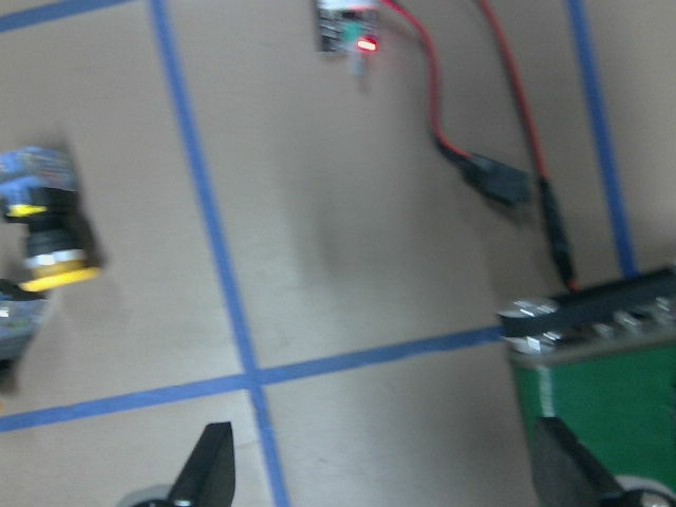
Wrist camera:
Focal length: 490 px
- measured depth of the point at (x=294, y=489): 0.308 m
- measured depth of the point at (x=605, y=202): 0.292 m
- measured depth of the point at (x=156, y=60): 0.293 m
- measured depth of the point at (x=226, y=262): 0.300 m
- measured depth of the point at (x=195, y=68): 0.293 m
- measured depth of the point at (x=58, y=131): 0.298 m
